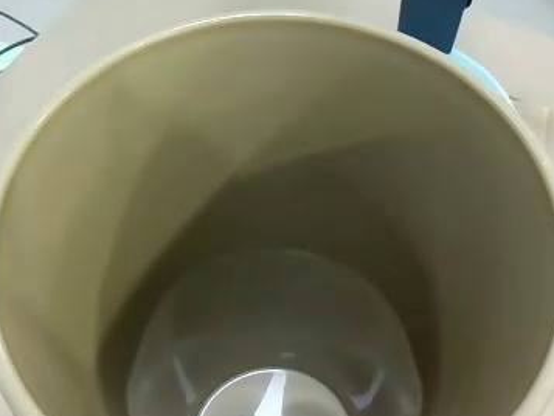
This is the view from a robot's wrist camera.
the spot at pixel (528, 281)/the spot at pixel (128, 16) farther from lens	the spot at pixel (128, 16)
the spot at pixel (180, 134) distance from the spot at pixel (528, 281)	7.6 cm
deeper object, the spot at pixel (179, 151) vs the spot at pixel (22, 398)	the spot at pixel (179, 151)
camera-nearest of the spot at pixel (8, 384) and the spot at pixel (180, 134)	the spot at pixel (8, 384)
d(the spot at pixel (22, 398), the spot at pixel (128, 16))	43.3 cm
sensor-to-spot at pixel (359, 79) distance	11.3 cm
